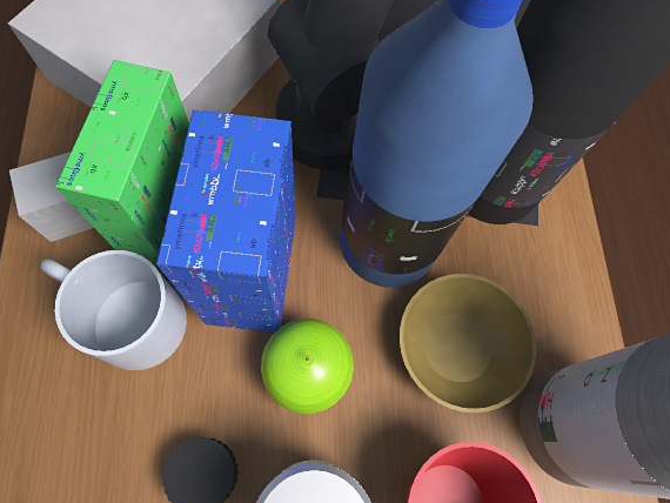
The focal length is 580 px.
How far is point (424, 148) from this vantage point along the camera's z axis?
27.5cm

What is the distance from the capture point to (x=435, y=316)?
0.487 m

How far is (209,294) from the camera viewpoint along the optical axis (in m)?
0.377

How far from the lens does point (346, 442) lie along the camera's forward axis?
45.8 cm

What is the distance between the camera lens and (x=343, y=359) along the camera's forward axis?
1.392 ft

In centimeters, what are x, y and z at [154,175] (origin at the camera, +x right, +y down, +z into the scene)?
(-11.7, -4.9, 37.3)

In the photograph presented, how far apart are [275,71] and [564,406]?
1.289ft

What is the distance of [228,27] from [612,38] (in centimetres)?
31.4

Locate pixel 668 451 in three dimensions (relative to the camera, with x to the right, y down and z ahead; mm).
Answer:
(159, 96, 282)

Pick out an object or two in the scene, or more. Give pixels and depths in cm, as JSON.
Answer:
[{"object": "bottle", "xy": [607, 31], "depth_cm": 29.2}, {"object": "box", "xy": [152, 20], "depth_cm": 48.3}, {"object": "bowl", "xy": [468, 343], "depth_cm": 48.3}]

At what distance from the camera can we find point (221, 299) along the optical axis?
386 mm

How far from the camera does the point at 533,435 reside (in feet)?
1.453

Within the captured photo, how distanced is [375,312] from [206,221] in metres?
0.206

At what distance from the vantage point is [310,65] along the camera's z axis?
1.347 feet

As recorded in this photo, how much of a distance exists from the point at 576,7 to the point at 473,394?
292 mm
